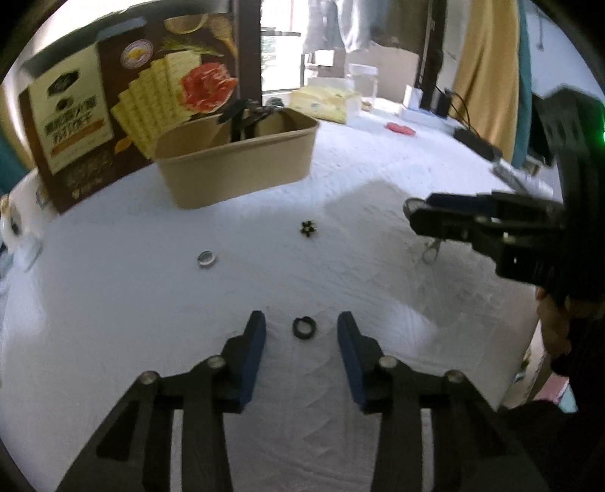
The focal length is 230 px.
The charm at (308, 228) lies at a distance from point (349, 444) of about 14.5 cm.
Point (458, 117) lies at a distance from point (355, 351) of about 113.9 cm.
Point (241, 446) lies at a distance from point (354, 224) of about 17.3 cm.
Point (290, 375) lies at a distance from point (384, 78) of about 248.9 cm.
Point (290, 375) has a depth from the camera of 11.0 cm.
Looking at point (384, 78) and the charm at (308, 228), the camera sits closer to the charm at (308, 228).
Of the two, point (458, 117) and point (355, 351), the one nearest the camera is point (355, 351).
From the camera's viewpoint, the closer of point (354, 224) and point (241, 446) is point (241, 446).
